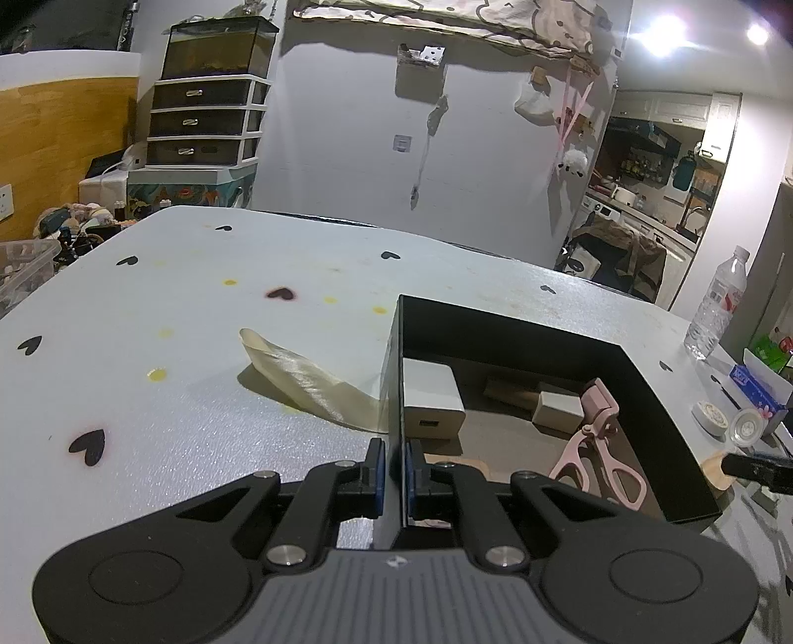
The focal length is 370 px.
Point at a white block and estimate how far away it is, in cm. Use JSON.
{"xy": [433, 405], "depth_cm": 22.8}
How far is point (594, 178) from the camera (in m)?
2.69
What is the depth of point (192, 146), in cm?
81.5
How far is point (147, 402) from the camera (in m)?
0.21
